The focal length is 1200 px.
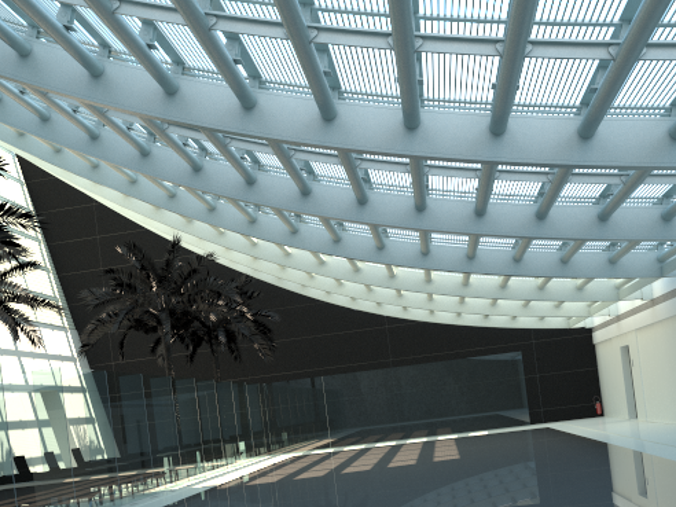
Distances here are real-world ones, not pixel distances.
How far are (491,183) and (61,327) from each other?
29.6 metres

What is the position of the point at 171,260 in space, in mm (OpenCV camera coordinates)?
(-4597, 191, 32961)

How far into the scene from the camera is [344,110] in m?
14.3

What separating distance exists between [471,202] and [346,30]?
912cm

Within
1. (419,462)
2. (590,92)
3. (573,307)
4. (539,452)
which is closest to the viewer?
(590,92)

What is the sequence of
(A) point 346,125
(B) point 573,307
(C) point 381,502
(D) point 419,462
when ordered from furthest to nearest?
(B) point 573,307
(D) point 419,462
(C) point 381,502
(A) point 346,125

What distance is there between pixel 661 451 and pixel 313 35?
41.8 ft

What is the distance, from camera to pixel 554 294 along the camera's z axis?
3191 centimetres

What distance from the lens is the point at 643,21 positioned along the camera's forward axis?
9.87m

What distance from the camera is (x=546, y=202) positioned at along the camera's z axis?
18.5 meters

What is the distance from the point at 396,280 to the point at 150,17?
21.2 meters

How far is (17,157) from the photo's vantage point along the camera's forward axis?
46846mm

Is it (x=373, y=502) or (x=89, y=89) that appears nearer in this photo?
(x=89, y=89)

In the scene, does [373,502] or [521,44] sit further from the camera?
[373,502]

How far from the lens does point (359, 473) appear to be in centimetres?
2543

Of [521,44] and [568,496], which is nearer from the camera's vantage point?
[521,44]

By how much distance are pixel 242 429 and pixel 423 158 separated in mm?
24671

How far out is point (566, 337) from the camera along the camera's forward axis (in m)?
44.3

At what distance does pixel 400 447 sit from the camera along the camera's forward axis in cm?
3799

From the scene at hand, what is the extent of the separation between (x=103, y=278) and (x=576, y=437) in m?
21.8

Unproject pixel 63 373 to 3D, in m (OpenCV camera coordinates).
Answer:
(-4.70, 2.03, 20.16)

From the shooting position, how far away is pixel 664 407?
105 ft

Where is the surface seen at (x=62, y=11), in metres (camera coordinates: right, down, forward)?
(-2.99, -2.60, 13.15)
